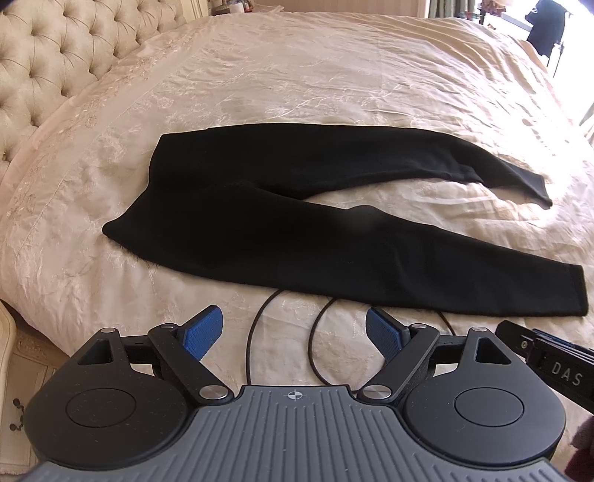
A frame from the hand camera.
The depth of point (424,169) is 18.0 inches.
With point (425,225) set to zero depth, point (61,195) sits at 3.4 inches.
Point (465,258) and point (231,121) differ in depth, and the closer of them is point (465,258).
Seen from the camera, point (280,378) lies at a depth of 11.5 inches.
The scene depth at point (475,107) is 22.8 inches.
Straight-line distance, point (475,107) to point (424,169): 15.0 inches.
